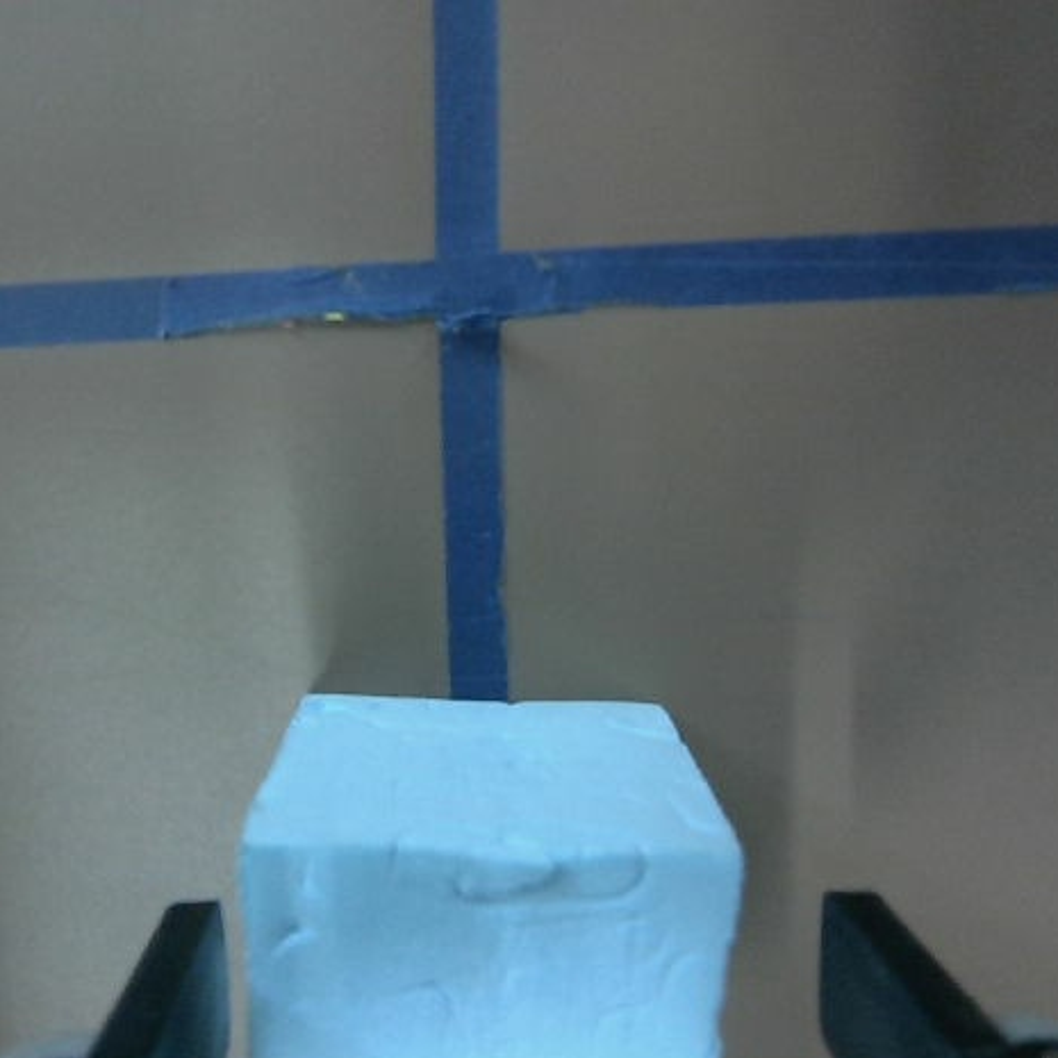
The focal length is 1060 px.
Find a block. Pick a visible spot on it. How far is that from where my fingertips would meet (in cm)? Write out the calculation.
Where the fingertips would meet: at (517, 927), depth ≈ 16.0 cm
Block: at (492, 886), depth ≈ 12.2 cm
Forward = object depth − fingertip depth = 12.2 − 16.0 = -3.8 cm
Right of the fingertips ≈ -0.6 cm
Down from the fingertips ≈ -1.8 cm
Total distance = √(forward² + right² + down²) = √((-3.8)² + (-0.6)² + (-1.8)²) = 4.2 cm
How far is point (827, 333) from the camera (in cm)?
16.8
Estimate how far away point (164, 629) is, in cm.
18.2
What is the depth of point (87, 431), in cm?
17.7
